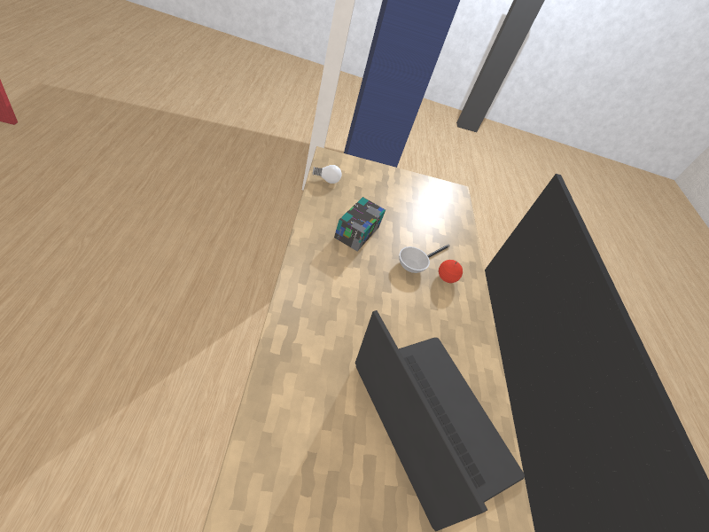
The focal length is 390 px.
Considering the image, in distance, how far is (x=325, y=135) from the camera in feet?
7.542

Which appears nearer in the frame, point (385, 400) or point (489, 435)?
point (385, 400)

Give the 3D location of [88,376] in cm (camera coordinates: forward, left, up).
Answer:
(152.8, 103.5, -42.9)

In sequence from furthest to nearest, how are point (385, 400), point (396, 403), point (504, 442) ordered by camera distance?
point (504, 442) → point (385, 400) → point (396, 403)

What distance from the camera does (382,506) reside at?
2.108 ft

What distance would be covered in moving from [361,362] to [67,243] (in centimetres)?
182.9

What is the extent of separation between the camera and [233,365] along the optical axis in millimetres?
1697

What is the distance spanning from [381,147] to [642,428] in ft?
5.556

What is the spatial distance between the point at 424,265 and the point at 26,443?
1471 millimetres

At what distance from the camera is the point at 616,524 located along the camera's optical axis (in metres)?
0.806

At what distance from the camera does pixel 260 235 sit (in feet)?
7.352

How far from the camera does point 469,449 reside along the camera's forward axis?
729 mm

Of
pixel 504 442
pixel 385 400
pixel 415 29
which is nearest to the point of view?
pixel 385 400

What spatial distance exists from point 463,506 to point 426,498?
4.64 inches

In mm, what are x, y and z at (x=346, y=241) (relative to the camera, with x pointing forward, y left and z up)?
(1020, 22, 63)

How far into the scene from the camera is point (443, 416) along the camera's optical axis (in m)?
0.760

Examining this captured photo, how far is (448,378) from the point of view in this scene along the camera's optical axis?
32.31 inches

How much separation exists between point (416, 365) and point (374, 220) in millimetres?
388

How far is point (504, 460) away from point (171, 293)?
1.623 metres

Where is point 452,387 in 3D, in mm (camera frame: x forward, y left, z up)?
(809, -201, -249)

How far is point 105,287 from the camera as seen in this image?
5.885 feet

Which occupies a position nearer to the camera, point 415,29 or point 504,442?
point 504,442
